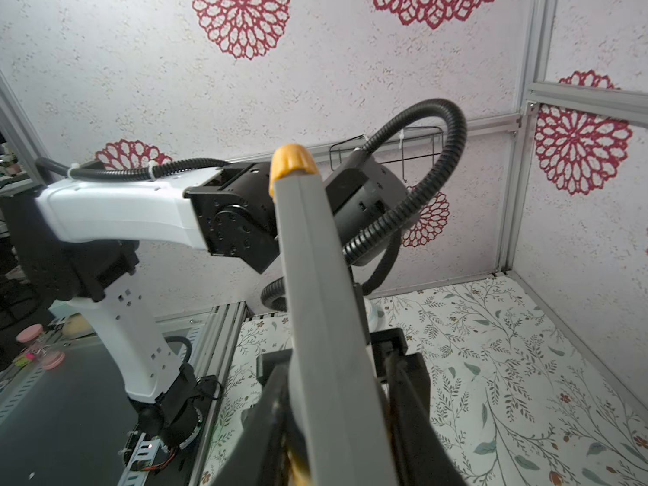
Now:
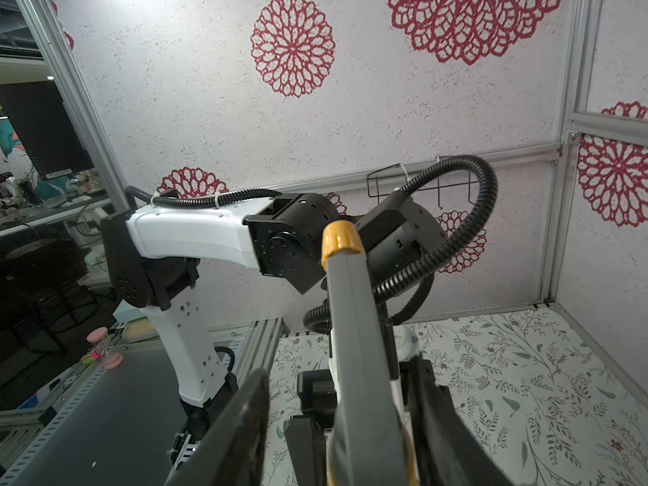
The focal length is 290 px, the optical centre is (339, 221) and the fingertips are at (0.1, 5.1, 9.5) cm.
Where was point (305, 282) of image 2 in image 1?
[262, 260]
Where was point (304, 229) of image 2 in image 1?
[258, 201]
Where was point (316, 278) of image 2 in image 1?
[273, 253]
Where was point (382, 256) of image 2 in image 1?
[346, 220]
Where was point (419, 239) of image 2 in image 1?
[383, 199]
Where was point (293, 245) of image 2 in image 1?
[244, 219]
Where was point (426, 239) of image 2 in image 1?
[390, 198]
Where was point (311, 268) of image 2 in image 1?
[267, 243]
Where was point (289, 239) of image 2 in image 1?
[239, 213]
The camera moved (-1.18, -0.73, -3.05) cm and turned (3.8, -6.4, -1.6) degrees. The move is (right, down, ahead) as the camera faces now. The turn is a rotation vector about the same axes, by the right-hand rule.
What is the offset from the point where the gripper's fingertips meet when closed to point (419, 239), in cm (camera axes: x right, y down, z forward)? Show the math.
Same point in image 1: (383, 199)
Lens distortion: small, but non-square pixels can throw off triangulation
Depth ≈ 21.1 cm
Right of the camera = (x - centre x) * depth / focal length = (419 - 339) * 21.1 / 290 = 5.8 cm
Down from the camera = (y - centre y) * depth / focal length = (239 - 221) * 21.1 / 290 = 1.3 cm
From the fingertips = (right, down, depth) - fingertips = (5.8, 1.3, 21.1) - (0.1, 5.1, 9.5) = (5.7, -3.8, 11.6) cm
Between the fingers? no
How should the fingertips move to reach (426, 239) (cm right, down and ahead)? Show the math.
Same point in image 1: (390, 198)
Lens distortion: small, but non-square pixels can throw off triangulation
Depth ≈ 21.6 cm
Right of the camera = (x - centre x) * depth / focal length = (426 - 339) * 21.6 / 290 = 6.5 cm
Down from the camera = (y - centre y) * depth / focal length = (239 - 221) * 21.6 / 290 = 1.3 cm
From the fingertips = (right, down, depth) - fingertips = (6.5, 1.3, 21.6) - (0.1, 5.1, 9.5) = (6.4, -3.8, 12.1) cm
Between the fingers? no
